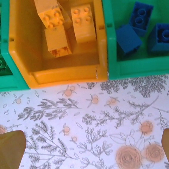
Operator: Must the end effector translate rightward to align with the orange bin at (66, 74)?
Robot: no
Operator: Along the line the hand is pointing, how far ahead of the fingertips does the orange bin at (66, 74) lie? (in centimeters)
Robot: 11.6 centimeters
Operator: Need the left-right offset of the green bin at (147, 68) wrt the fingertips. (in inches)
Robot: right 3.1 inches
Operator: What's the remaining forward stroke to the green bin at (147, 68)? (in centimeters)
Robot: 11.6 centimeters
